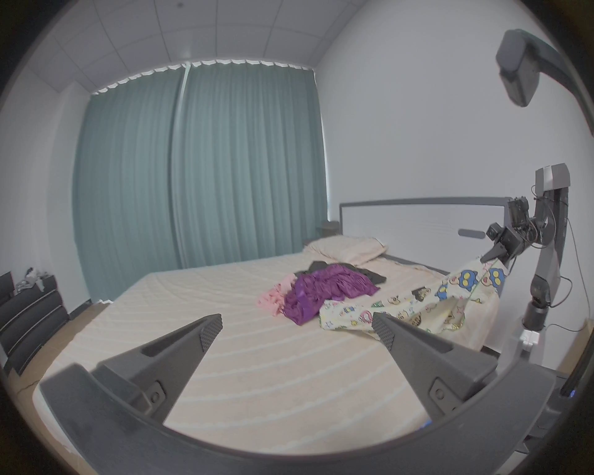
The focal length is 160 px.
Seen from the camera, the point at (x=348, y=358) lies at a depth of 378 millimeters.
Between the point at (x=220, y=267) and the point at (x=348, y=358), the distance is 1198 millimeters.
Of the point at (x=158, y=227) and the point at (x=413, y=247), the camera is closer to the point at (x=413, y=247).
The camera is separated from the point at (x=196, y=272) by 1170 millimeters.
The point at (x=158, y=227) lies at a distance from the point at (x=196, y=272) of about 788 millimeters.
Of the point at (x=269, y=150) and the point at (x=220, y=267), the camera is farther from the point at (x=269, y=150).
